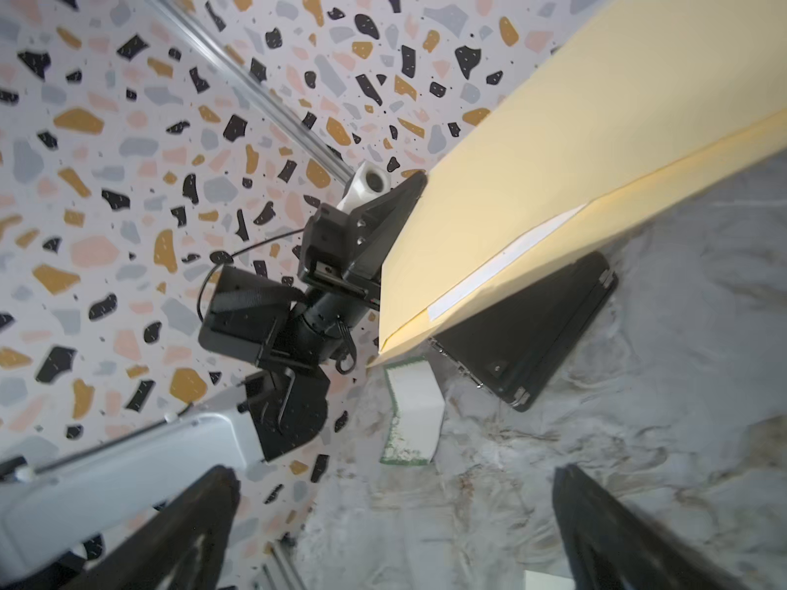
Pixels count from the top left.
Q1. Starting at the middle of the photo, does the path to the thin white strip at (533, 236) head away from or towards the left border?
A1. away from

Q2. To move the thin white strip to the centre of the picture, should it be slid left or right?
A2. left

